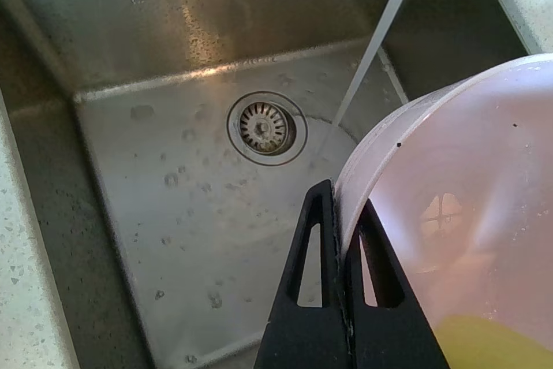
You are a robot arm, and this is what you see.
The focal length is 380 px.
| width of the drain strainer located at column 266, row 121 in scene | 0.115 meters |
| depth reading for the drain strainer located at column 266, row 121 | 0.541 meters |
